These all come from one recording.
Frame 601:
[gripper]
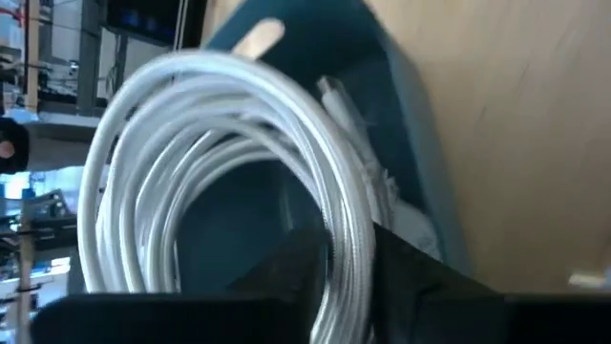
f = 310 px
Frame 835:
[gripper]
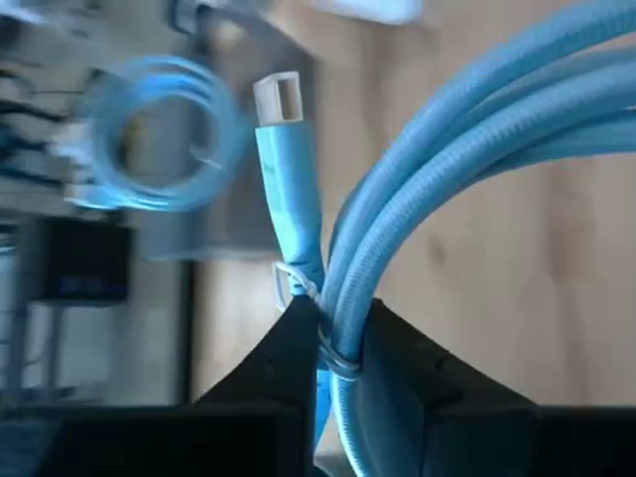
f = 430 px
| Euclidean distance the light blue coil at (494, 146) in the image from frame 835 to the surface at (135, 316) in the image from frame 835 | 2771 mm. |
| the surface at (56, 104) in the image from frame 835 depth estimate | 3196 mm. |
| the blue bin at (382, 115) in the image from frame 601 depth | 175 mm. |
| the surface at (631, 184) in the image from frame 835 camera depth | 204 mm. |
